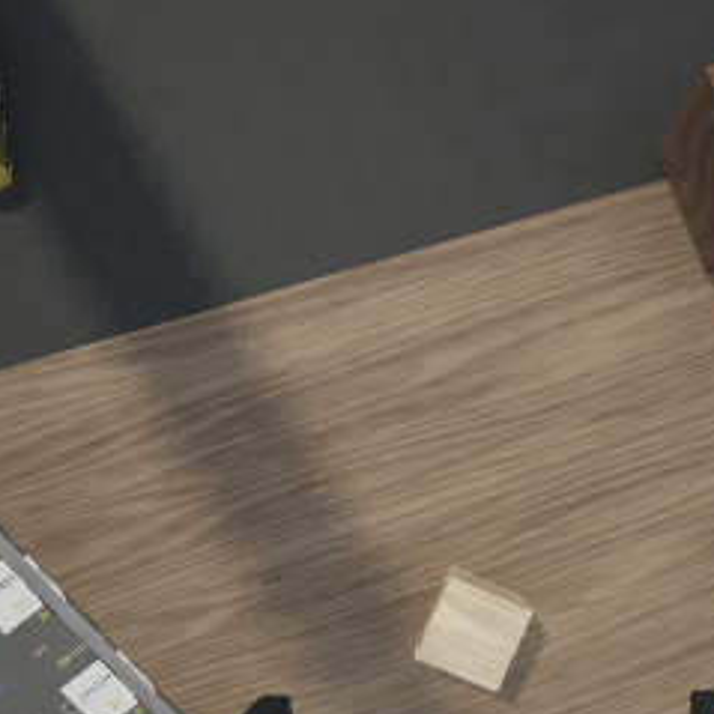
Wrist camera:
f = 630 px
more remote of the block near x=473, y=628 and point x=306, y=4 ... Point x=306, y=4.
camera-to-point x=548, y=315 distance ... 276 mm.
point x=144, y=575 depth estimate ... 279 mm.
viewer distance to point x=437, y=473 ... 269 mm.
range the block near x=473, y=628 to point x=88, y=225 ... 216 mm.
true distance point x=548, y=676 to point x=144, y=575 ... 173 mm.
